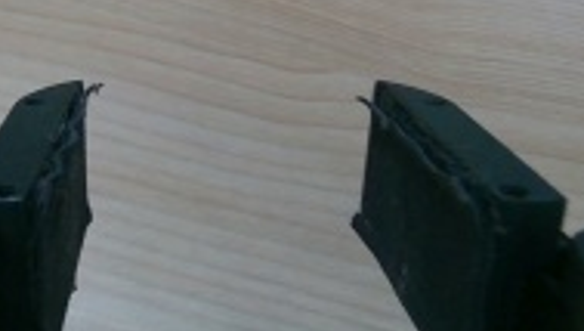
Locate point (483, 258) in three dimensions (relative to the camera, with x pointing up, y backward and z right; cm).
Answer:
(-0.9, -7.7, 2.0)

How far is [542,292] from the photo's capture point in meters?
0.079

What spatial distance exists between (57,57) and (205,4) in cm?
5.0

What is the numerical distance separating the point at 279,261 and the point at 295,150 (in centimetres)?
3.2

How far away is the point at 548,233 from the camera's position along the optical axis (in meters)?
0.076

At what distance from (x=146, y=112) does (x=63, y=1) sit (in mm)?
52

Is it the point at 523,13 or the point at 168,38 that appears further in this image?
the point at 523,13

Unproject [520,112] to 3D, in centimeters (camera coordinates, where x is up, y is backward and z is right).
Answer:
(1.6, -20.2, 6.3)

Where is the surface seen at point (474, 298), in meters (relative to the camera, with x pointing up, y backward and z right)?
(-0.014, -0.080, 0.019)

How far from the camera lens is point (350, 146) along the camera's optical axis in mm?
189

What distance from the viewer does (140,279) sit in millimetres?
162

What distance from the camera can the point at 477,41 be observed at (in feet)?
0.701

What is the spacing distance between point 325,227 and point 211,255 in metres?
0.030

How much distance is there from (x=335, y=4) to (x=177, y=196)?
0.273ft

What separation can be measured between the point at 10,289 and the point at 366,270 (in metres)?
0.112

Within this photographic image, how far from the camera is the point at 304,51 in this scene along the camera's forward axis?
0.204 m

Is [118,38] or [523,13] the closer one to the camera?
[118,38]

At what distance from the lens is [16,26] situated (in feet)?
0.639

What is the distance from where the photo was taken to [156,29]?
201mm

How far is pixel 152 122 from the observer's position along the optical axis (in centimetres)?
18.4
